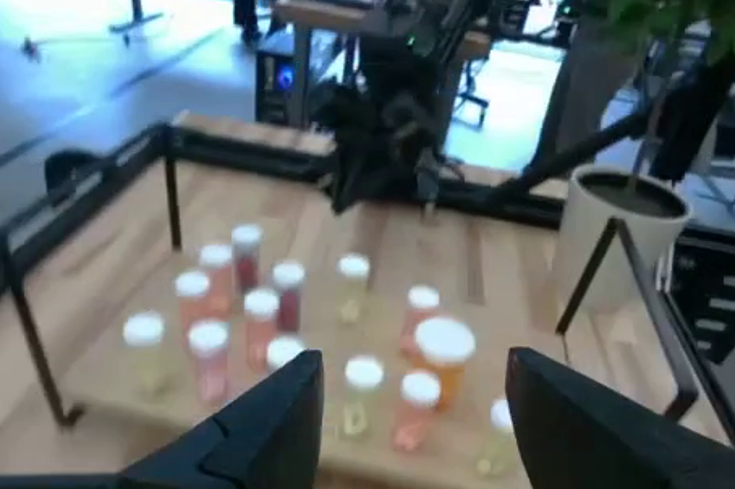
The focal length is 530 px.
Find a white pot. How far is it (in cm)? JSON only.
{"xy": [590, 211], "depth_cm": 56.1}
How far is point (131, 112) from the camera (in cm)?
260.1
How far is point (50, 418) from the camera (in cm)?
40.7
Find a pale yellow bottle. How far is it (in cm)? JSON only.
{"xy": [496, 460], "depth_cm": 38.1}
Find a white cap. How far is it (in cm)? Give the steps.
Pixel: (446, 340)
Opposite edges: (416, 341), (475, 341)
Span in the image = 475 - 416 = 59 px
Real span: about 4.4 cm
Distance from the camera = focal length * real span / span in the image = 530 * 4.4 / 59 = 39.5 cm
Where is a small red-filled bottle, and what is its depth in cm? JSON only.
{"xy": [261, 298], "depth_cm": 39.7}
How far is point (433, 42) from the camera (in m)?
0.573
